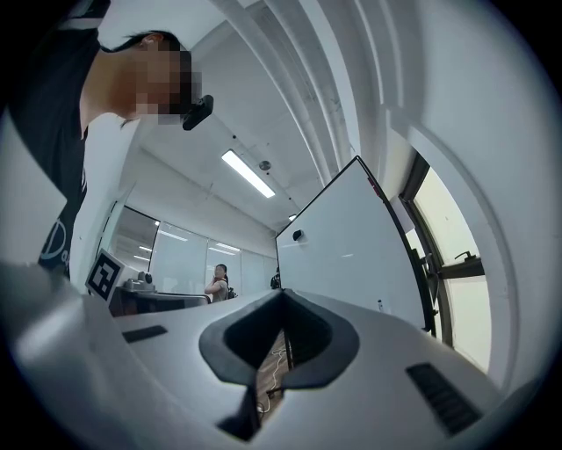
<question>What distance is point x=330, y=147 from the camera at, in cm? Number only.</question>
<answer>96</answer>
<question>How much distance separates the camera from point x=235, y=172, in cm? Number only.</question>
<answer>271</answer>
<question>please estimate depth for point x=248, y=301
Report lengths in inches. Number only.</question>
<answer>3</answer>
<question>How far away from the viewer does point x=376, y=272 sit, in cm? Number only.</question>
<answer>52</answer>
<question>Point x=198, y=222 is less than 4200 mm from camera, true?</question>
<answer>Yes</answer>
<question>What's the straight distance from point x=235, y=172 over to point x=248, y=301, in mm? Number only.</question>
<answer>3061</answer>
